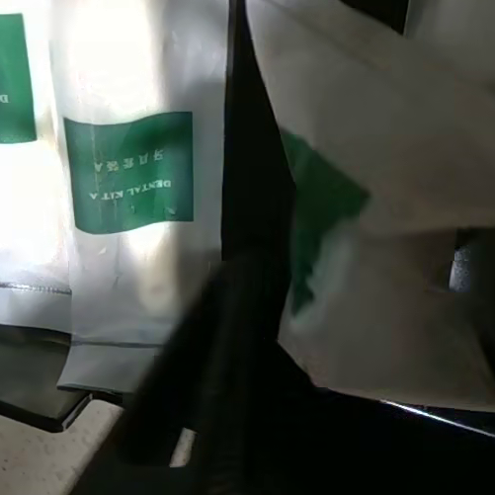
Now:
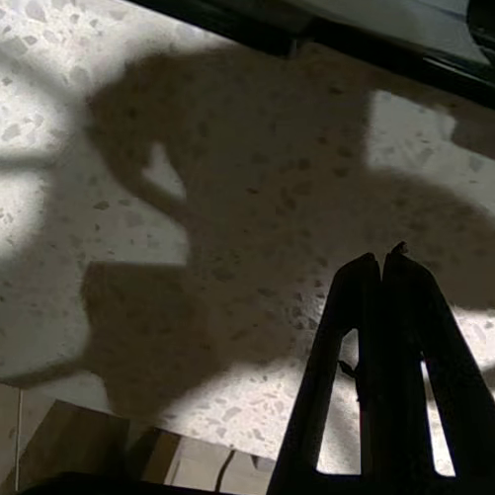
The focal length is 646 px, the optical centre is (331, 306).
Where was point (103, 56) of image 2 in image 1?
hidden
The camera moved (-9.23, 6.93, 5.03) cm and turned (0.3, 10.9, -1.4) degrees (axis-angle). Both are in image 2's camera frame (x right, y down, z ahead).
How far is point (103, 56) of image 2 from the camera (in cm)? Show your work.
Match in image 1: hidden, so can't triangulate
Depth by eye ≈ 15.5 cm
